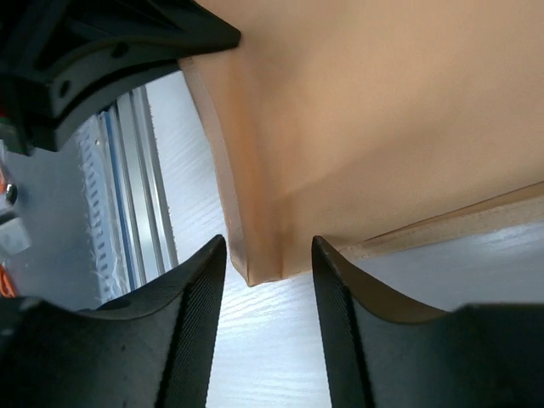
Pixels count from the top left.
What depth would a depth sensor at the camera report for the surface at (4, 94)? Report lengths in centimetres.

Close to 12.0 cm.

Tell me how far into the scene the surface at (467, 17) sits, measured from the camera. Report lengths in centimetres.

Approximately 12.4 cm.

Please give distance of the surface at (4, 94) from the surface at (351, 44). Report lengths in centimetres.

Approximately 14.3 cm.

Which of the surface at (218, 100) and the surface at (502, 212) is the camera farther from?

The surface at (218, 100) is the more distant one.

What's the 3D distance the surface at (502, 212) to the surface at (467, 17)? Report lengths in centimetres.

~7.4 cm

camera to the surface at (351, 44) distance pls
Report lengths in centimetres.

15.5 cm, roughly.

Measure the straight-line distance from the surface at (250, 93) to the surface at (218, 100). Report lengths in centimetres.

Around 2.1 cm, point to point.

